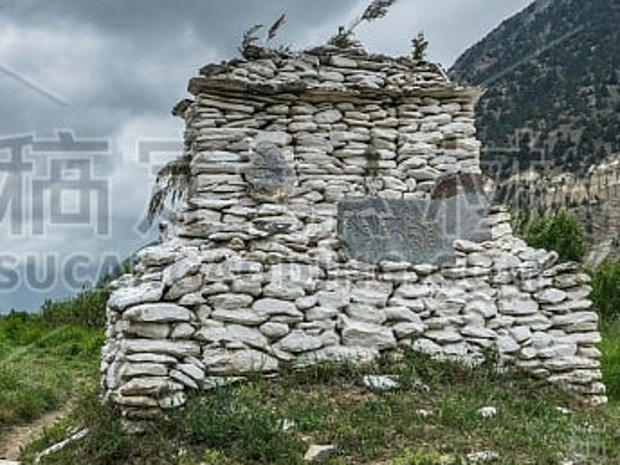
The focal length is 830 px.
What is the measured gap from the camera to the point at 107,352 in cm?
791

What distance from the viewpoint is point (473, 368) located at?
792 centimetres

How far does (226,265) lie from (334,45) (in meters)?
3.12

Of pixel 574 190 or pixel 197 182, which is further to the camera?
pixel 574 190

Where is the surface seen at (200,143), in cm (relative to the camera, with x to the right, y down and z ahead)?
(-112, -91, 845)

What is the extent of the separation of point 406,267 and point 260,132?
6.66ft

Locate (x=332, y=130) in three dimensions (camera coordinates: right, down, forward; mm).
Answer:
(227, -1069, 8733)

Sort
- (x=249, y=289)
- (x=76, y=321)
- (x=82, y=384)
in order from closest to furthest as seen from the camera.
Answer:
(x=249, y=289) → (x=82, y=384) → (x=76, y=321)

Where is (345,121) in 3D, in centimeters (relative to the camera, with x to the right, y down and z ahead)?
(36, -117, 880)

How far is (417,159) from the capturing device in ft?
29.2

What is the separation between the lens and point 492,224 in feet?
28.6

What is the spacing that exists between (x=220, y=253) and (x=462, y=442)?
2756 millimetres

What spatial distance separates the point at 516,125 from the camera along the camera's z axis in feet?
149

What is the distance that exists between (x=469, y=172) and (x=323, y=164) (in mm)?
1582

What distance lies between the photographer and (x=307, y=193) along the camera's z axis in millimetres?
8436

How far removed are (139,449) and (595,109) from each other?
143ft

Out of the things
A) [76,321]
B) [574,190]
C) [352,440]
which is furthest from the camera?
[574,190]

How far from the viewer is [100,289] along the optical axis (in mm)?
17328

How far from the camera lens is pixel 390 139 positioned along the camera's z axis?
29.1ft

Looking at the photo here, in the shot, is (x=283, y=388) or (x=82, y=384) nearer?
(x=283, y=388)

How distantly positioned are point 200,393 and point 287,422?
924mm

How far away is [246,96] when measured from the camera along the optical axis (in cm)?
863

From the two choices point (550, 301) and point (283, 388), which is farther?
point (550, 301)
